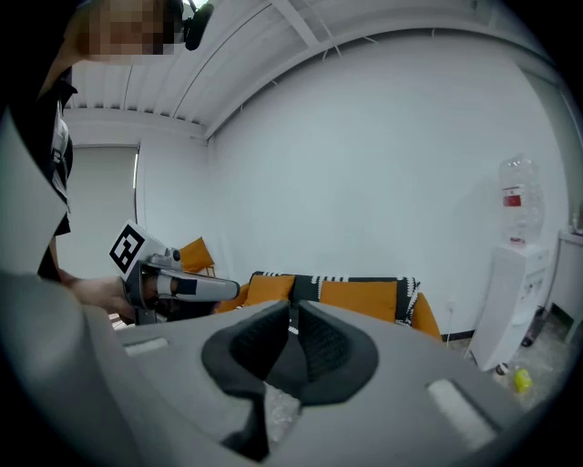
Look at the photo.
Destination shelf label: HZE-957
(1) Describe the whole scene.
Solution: This is a wide-angle view across a grey surface in a white-walled room, with dark gripper jaws in the foreground. A person on the left holds a device with a black and white marker on it. Seating with cushions is against the back wall, and a water dispenser stands on the right.
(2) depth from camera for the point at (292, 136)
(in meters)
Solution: 1.259
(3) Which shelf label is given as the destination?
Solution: The destination shelf label is HZE-957.
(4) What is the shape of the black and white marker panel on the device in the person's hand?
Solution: Roughly square
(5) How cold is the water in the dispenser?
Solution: Can't tell from the photo
